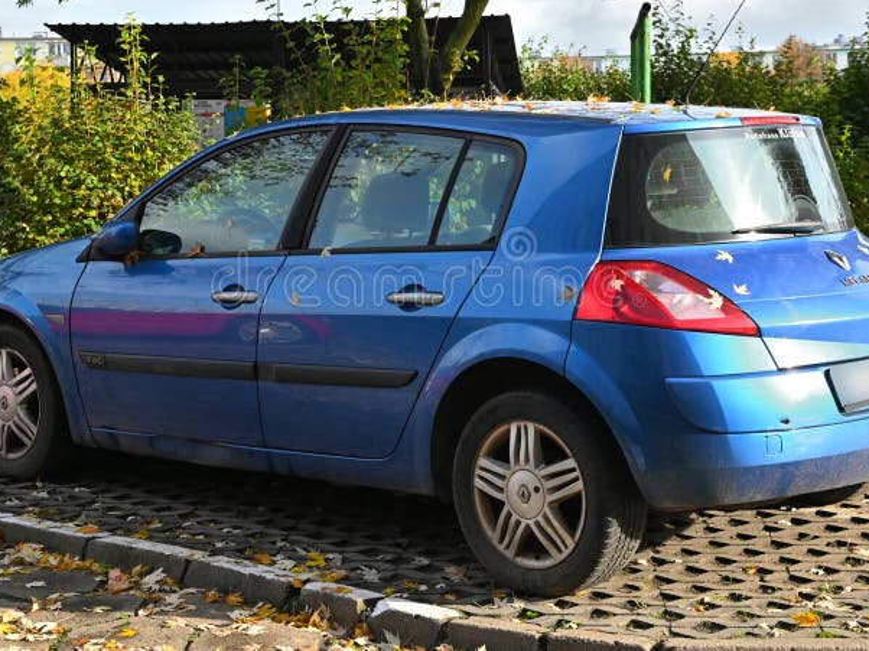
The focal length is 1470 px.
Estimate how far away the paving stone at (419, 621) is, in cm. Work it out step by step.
Edge pixels: (370, 611), (445, 629)
Actual size ≈ 24.6 cm
Size in the image = √((445 − 370)² + (629 − 611)²) = 77 px
Distance from the camera = focal length × actual size / size in the image = 1470 × 24.6 / 77 = 469.6 cm
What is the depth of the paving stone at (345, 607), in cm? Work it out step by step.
Edge pixels: (299, 591), (374, 606)
Actual size ≈ 25.5 cm
Size in the image = √((374 − 299)² + (606 − 591)²) = 76 px
Distance from the camera = focal length × actual size / size in the image = 1470 × 25.5 / 76 = 493.2 cm
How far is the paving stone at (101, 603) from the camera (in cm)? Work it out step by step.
Edge pixels: (60, 602), (143, 602)
Actual size ≈ 29.6 cm
Size in the image = 143 − 60 = 83 px
Distance from the camera = focal length × actual size / size in the image = 1470 × 29.6 / 83 = 524.2 cm
